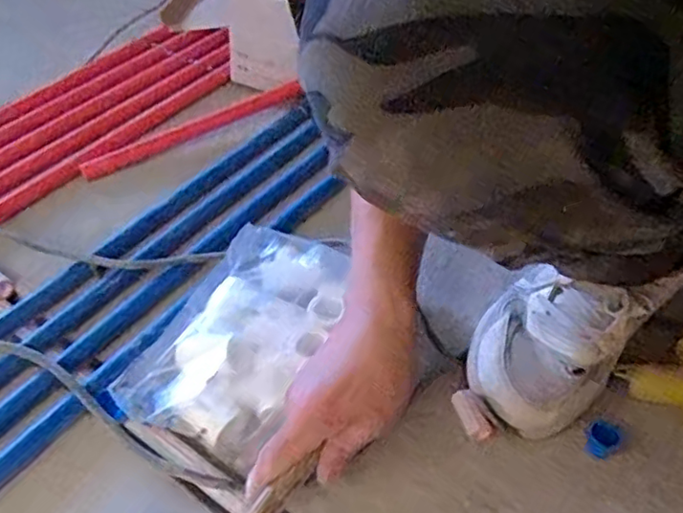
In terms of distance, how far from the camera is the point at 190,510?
18.29 inches

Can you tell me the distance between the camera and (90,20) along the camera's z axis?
1.25 metres

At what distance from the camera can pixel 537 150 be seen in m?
0.21

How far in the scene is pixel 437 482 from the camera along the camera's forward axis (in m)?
0.48

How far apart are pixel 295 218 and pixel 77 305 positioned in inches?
9.28

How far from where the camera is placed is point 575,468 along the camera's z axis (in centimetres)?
49.0

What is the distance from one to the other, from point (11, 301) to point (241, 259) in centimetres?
24.2

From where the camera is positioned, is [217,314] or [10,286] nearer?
[217,314]

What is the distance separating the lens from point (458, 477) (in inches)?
18.86

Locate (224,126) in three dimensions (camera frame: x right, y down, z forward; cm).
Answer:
(-14.8, -16.4, 77.6)

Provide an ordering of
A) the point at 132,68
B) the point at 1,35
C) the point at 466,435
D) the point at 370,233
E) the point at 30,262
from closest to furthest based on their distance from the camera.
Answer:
1. the point at 370,233
2. the point at 466,435
3. the point at 30,262
4. the point at 132,68
5. the point at 1,35

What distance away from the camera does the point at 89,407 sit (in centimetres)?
51.2

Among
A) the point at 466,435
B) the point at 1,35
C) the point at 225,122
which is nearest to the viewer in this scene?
the point at 466,435

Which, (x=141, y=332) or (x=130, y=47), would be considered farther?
(x=130, y=47)

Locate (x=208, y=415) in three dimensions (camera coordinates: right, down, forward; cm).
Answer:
(-10.5, 12.5, 48.3)

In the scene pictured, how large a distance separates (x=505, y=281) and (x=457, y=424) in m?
0.17

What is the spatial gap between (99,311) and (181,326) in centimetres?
10.1

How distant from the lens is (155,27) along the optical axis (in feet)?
2.98

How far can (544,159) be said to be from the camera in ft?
0.71

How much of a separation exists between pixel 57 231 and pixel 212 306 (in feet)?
0.71

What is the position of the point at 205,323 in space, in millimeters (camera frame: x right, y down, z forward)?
(-119, 59, 536)

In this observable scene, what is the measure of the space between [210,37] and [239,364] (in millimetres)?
585

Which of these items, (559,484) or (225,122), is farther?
(225,122)
